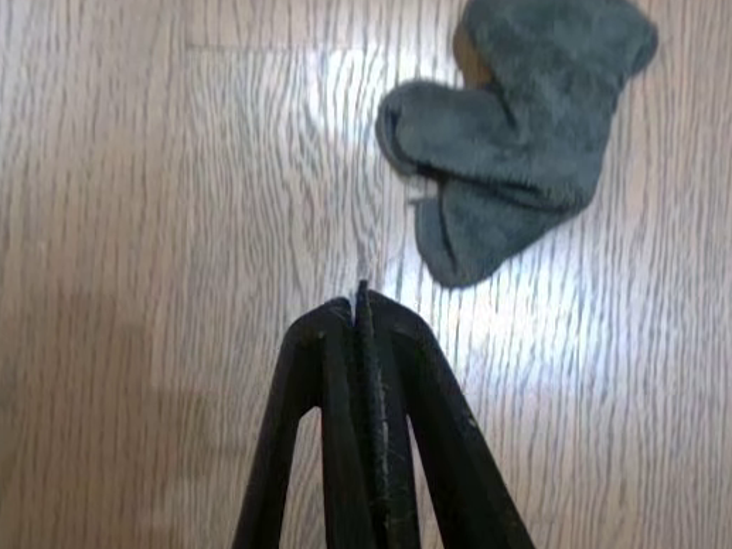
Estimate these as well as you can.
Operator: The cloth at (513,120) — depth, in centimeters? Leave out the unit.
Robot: 55
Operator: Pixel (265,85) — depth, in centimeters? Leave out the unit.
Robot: 59
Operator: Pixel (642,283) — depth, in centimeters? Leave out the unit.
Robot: 60
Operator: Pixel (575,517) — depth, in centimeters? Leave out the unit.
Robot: 59
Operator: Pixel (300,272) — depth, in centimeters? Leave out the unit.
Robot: 58
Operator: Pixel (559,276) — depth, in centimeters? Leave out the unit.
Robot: 60
